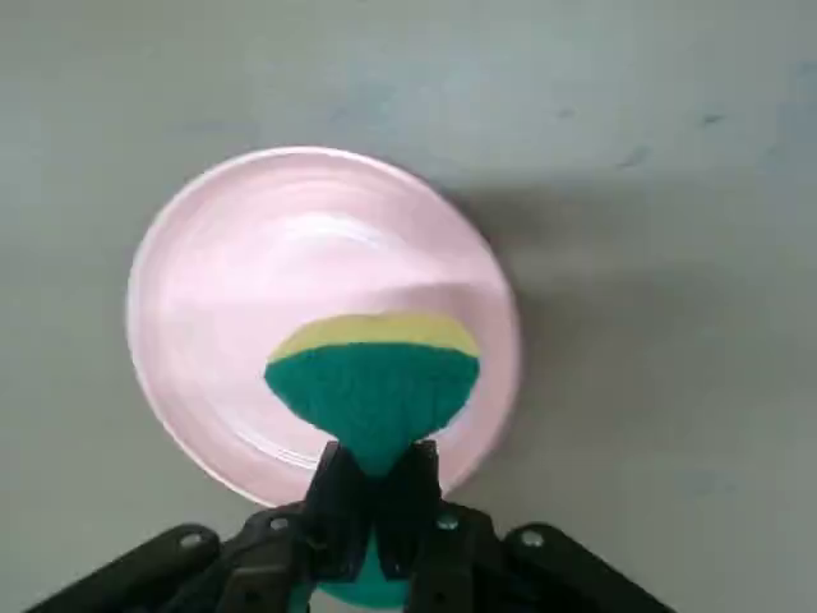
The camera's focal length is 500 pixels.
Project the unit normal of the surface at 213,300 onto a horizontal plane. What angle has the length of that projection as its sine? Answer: 12°
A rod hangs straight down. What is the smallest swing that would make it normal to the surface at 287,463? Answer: 21°
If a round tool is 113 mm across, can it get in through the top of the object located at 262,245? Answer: yes
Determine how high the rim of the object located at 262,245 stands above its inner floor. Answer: 21 mm
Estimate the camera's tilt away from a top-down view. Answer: 18°
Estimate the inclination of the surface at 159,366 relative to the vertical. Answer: 58°
